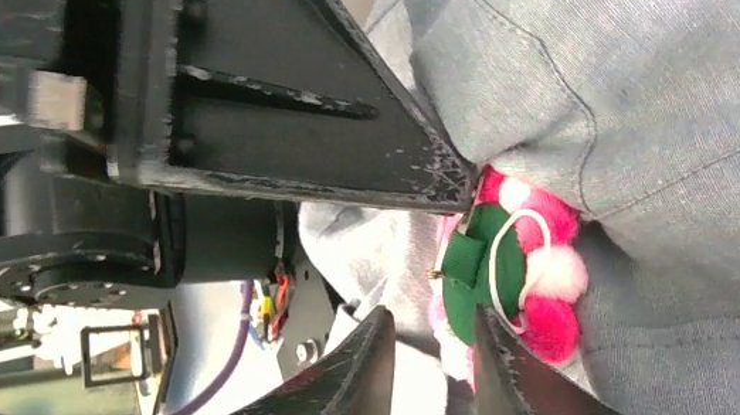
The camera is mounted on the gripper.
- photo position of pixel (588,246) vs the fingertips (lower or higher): Higher.
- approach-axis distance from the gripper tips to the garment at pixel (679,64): 28mm.
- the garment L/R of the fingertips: Right.
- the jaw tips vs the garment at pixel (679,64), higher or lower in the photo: Lower.
